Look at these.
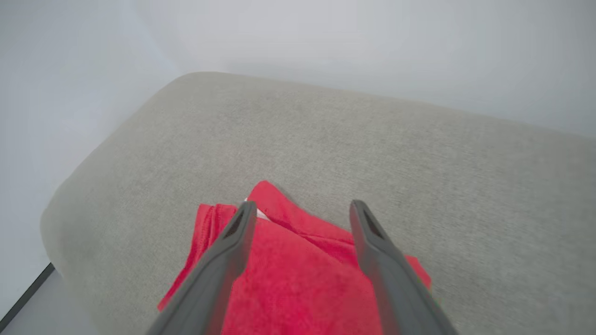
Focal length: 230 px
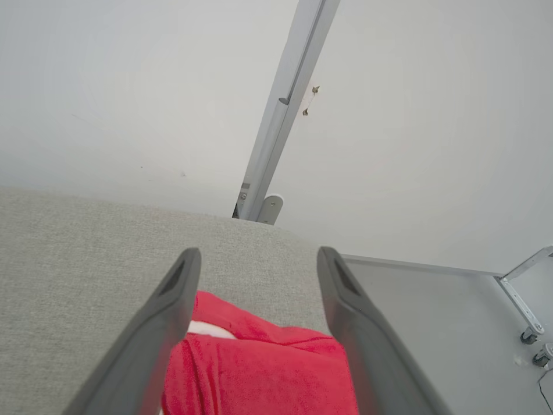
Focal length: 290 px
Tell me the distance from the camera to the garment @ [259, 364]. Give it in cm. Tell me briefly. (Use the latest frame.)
Maybe 21 centimeters.
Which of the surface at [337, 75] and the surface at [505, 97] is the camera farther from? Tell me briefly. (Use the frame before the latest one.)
The surface at [337, 75] is more distant.
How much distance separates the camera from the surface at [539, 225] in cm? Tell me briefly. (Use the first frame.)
Roughly 21 centimeters from the viewpoint.
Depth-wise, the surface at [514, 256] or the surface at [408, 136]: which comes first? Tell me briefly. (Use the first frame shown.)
The surface at [514, 256] is nearer.
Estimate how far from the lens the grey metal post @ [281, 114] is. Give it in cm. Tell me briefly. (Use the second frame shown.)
Roughly 53 centimeters.
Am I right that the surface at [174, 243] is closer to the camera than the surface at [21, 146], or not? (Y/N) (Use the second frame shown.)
Y
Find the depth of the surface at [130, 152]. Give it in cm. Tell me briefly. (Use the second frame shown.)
It's 45 centimeters away.
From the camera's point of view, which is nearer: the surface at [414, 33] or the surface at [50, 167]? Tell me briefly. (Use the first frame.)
It looks like the surface at [414, 33] is nearer.
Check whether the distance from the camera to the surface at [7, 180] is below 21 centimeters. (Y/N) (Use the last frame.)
N
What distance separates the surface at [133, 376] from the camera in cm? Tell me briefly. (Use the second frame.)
About 6 centimeters from the camera.
